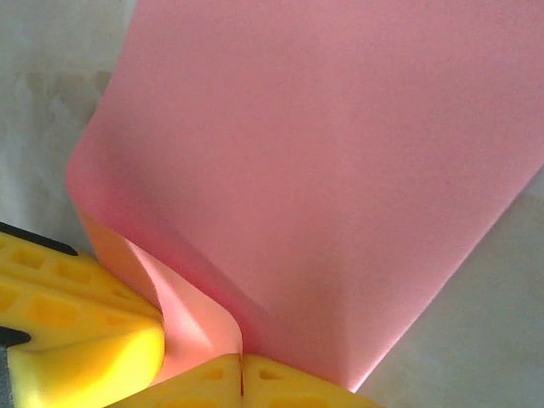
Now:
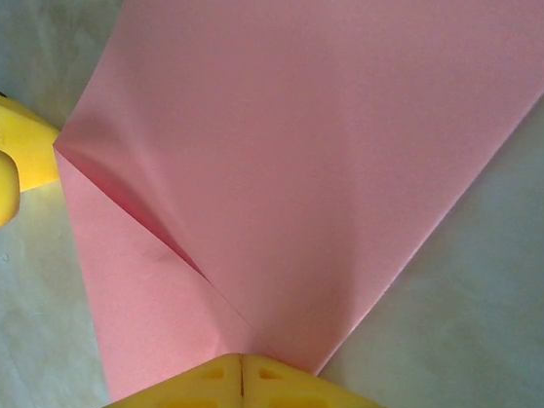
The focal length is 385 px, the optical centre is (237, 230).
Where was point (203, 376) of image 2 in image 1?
on the gripper
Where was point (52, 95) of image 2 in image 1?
[29, 156]
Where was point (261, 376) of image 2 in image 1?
on the gripper
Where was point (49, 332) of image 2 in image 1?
hidden
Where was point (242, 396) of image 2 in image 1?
on the gripper
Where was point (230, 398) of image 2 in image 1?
on the gripper
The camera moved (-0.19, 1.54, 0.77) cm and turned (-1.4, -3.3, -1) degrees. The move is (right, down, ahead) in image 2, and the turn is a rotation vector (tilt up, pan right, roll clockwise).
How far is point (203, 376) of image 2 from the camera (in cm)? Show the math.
Same point in image 1: it moves with the camera, so can't triangulate
Depth by eye ≈ 7.8 cm
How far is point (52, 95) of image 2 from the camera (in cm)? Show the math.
Same point in image 1: (29, 156)
Lens distortion: small
Corrected for the turn = (29, 156) rotated by (1.4, 3.3, 1) degrees = (57, 145)
Disparity in y = 145 − 95 = 50 px
Pixels from centre = 145 − 230 = -85 px
Depth = (focal length × move down − pixels from centre × move ahead) ÷ disparity = (385 × 1.54 − (-85) × 0.77) ÷ 50 = (592.9 − (-65.45)) ÷ 50 = 658.35 ÷ 50 = 13.2 cm
